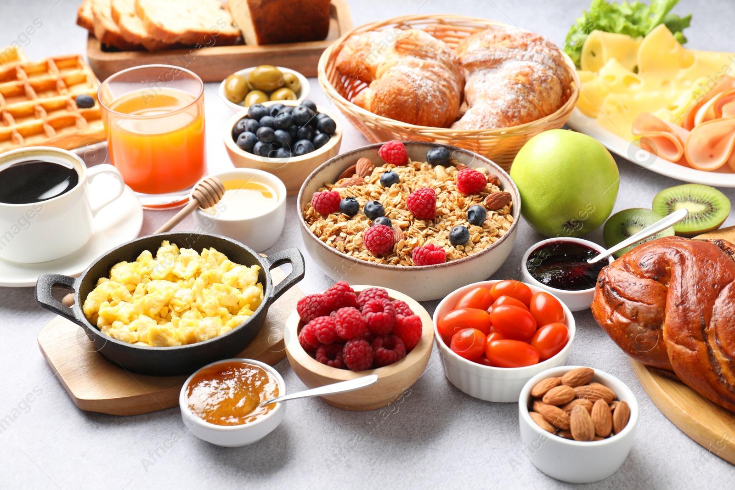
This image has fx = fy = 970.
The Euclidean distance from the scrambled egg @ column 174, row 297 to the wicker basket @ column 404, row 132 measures 287mm.
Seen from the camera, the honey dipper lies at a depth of 820mm.
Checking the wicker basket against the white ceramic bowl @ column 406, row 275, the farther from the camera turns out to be the wicker basket.
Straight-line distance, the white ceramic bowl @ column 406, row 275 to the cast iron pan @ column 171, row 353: 194mm.
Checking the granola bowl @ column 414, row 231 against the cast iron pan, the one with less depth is the cast iron pan.
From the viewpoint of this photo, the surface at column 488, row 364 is 706mm away.
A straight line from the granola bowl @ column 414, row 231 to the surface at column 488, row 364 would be 147mm long.
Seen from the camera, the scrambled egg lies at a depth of 723mm.
